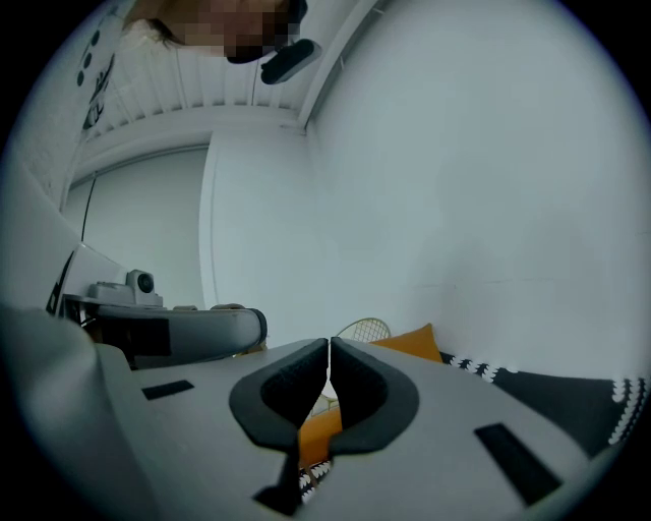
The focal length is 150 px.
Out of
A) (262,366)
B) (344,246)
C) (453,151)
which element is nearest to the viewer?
(262,366)

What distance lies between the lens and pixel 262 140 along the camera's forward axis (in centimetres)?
127.6

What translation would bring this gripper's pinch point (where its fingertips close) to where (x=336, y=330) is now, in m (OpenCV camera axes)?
(0.063, 0.540, 1.133)

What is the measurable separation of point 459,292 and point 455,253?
0.478 ft

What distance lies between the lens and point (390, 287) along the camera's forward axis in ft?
2.54

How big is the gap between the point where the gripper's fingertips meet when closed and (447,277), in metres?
0.62

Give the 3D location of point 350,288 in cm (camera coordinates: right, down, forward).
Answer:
(14.6, 19.6, 105.5)

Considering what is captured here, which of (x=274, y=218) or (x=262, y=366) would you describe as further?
(x=274, y=218)

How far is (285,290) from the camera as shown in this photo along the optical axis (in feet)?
4.05

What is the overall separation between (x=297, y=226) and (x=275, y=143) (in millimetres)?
954

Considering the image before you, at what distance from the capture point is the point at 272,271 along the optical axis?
121.0 centimetres

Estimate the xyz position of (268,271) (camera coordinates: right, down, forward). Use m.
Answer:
(-0.500, 0.088, 1.200)

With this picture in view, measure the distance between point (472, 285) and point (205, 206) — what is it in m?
1.74

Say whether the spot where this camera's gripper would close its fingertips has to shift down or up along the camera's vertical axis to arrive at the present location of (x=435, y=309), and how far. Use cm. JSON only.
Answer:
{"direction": "down", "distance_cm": 15.4}

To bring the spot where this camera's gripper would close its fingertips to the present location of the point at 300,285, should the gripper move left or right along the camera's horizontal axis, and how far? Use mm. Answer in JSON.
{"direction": "left", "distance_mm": 240}

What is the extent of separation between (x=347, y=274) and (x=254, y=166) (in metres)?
1.29

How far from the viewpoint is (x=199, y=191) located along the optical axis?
1.12 meters

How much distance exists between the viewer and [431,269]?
1.885 ft

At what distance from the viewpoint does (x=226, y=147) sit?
3.686 feet

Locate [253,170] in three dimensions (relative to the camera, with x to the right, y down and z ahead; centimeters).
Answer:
(-70.1, -83.4, 122.3)

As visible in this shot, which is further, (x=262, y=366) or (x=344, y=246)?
(x=344, y=246)

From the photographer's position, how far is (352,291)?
103.8 cm

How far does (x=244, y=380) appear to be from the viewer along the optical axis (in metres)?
0.05

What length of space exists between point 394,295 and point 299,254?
0.85 m

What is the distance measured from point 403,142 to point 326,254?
983 mm

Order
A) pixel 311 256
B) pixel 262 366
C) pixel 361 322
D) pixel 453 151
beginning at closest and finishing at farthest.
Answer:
pixel 262 366 → pixel 453 151 → pixel 361 322 → pixel 311 256

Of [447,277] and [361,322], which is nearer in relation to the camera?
[447,277]
